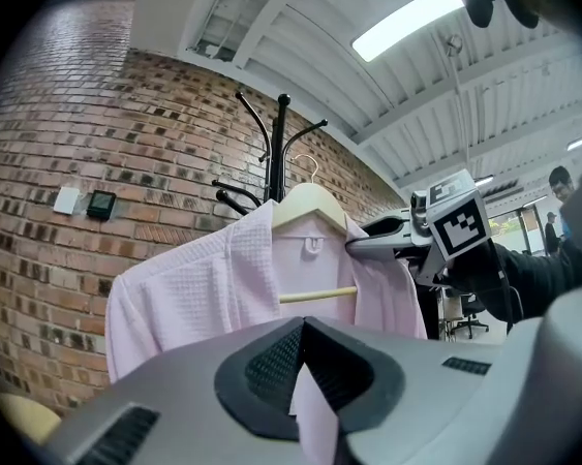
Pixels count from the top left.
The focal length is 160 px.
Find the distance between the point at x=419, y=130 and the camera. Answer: Estimated at 1.583 m.
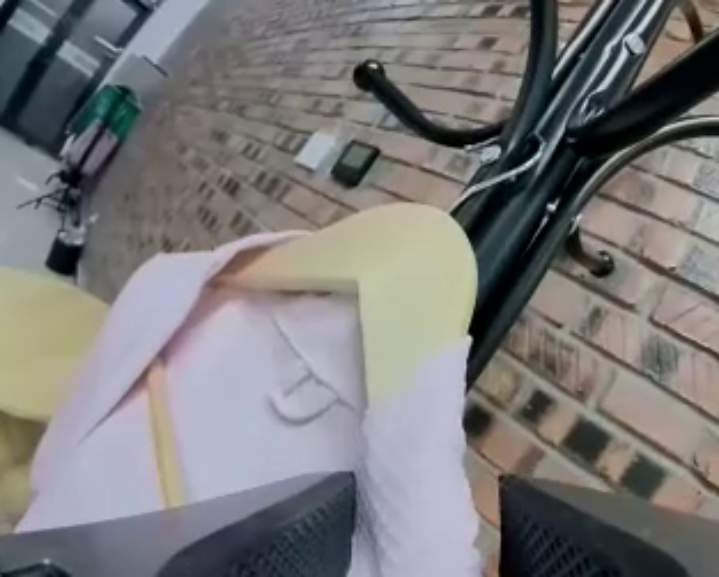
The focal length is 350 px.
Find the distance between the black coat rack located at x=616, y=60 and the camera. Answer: Estimated at 0.125 m.
